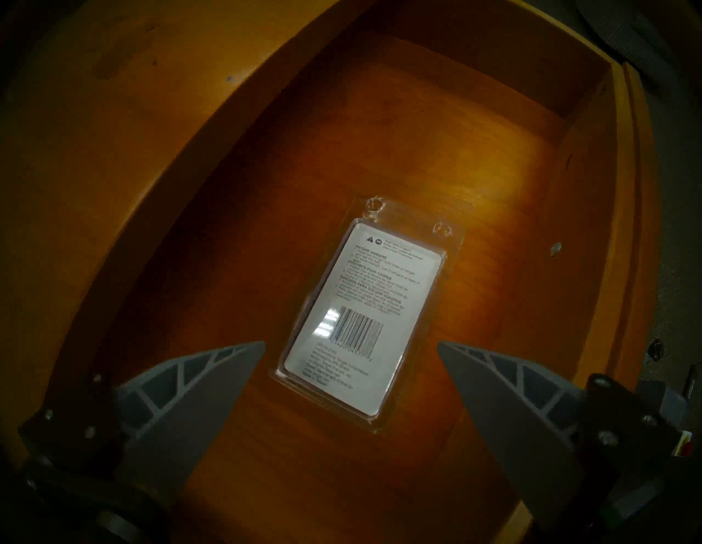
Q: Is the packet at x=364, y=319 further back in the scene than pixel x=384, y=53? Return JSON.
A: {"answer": false}
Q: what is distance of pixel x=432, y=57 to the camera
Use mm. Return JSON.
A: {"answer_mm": 215}
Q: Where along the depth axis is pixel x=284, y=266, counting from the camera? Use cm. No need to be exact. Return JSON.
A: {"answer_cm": 17}
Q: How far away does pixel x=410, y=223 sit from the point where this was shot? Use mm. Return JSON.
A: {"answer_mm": 179}
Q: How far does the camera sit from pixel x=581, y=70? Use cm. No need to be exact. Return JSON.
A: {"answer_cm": 15}
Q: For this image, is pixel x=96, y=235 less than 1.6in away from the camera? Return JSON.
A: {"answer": false}
